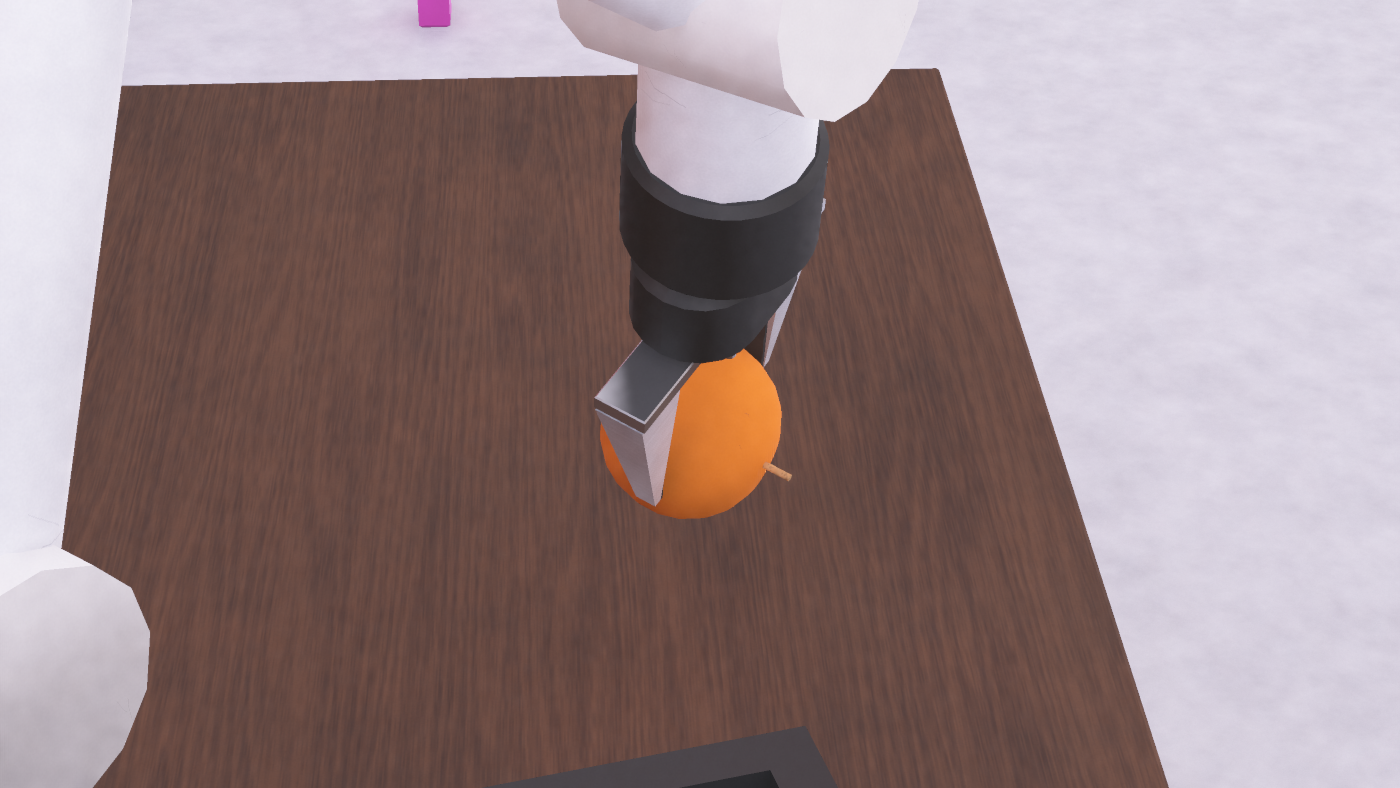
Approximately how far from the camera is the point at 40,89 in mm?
557

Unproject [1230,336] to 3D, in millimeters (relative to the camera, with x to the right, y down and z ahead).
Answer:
(541, -59, 2603)

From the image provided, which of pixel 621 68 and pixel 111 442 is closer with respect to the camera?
pixel 111 442

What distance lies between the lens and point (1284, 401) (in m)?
2.496

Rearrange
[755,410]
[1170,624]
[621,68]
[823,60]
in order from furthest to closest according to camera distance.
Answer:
[621,68], [1170,624], [755,410], [823,60]

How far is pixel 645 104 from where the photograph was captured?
73.6 centimetres

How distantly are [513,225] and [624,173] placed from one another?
0.460 m

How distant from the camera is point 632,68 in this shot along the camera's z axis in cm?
316.1

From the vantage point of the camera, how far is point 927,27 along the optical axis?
10.725 ft

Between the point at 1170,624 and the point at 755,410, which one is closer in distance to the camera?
the point at 755,410

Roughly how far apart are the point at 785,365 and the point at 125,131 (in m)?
0.403

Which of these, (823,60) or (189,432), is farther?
(189,432)

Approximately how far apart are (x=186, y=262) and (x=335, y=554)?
0.254m

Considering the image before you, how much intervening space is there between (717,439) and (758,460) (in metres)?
0.022

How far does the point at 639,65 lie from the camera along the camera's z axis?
0.731 meters

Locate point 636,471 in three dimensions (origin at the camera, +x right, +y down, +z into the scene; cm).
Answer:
(-2.1, 2.5, 83.4)

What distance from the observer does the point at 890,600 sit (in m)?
0.962

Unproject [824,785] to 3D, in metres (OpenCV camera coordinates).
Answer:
(0.026, 0.082, 0.535)

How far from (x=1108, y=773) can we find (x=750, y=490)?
156 millimetres

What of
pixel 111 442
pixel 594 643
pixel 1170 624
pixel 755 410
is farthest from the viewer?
pixel 1170 624

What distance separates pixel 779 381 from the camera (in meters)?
1.096

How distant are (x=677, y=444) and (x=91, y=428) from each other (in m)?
0.324

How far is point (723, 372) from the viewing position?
0.859 meters
